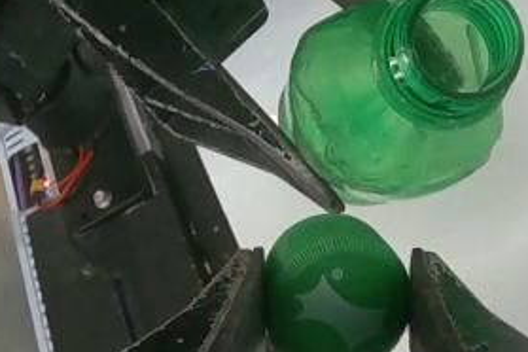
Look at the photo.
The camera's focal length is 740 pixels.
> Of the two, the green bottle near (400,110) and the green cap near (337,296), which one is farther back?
the green bottle
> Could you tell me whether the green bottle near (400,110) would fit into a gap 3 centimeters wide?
no
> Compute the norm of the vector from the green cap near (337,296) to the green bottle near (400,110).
approx. 0.055 meters
